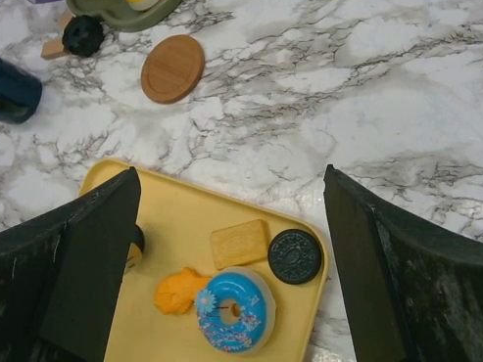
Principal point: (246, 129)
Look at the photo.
Report the vector from the camera to the blue doughnut as three numbers in inches, with axes x right, y down, z forward.
[-0.1, 6.5, 12.0]
